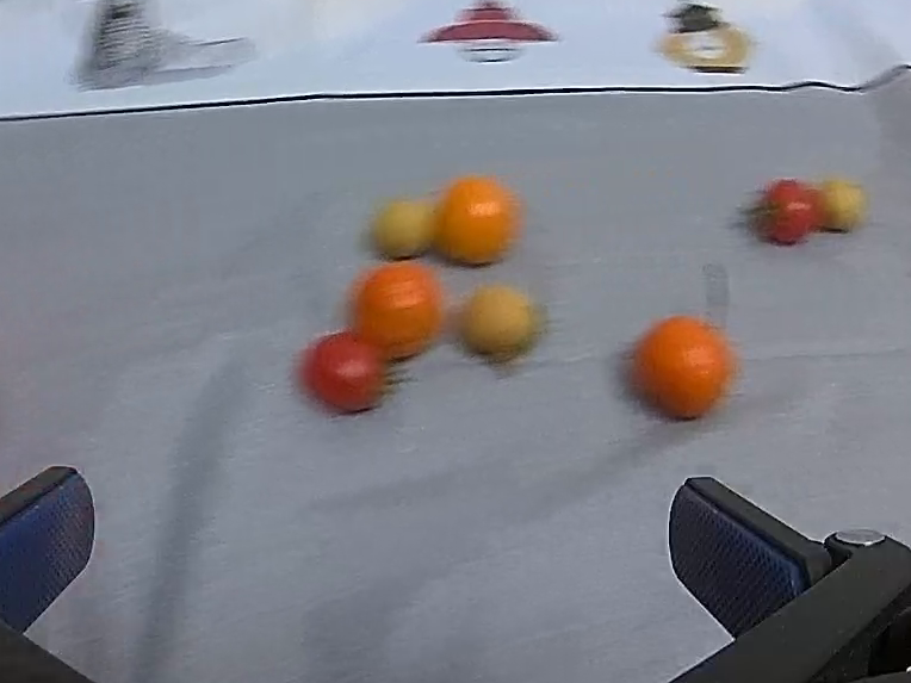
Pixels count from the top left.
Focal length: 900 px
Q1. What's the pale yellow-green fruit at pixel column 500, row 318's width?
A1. Around 3 cm, I'd say.

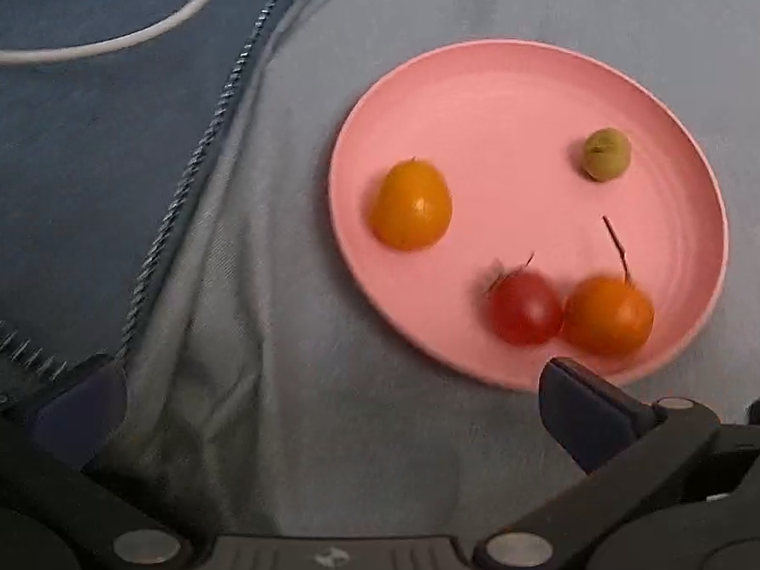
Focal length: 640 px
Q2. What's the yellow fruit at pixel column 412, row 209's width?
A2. Around 3 cm, I'd say.

